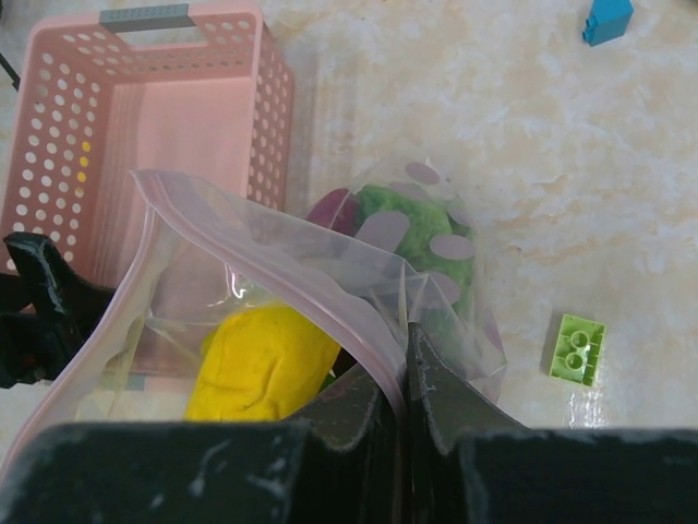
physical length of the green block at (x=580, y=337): 2 in
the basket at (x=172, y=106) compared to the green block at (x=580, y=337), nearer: The green block
